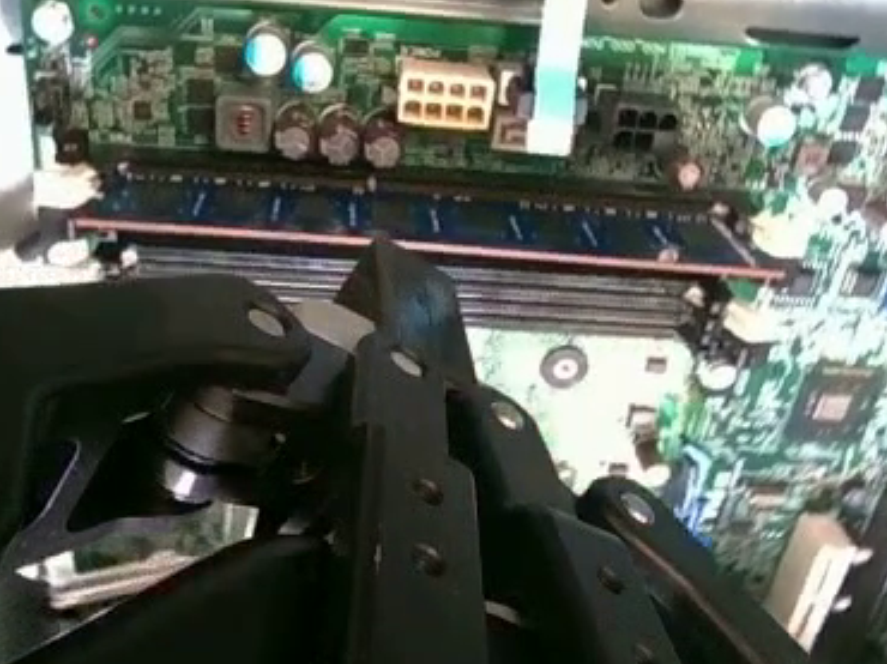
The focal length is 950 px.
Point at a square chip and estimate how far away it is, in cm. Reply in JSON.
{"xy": [837, 396], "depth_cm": 24.1}
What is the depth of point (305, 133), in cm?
18.9
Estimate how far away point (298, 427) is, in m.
0.110
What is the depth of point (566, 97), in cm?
18.0
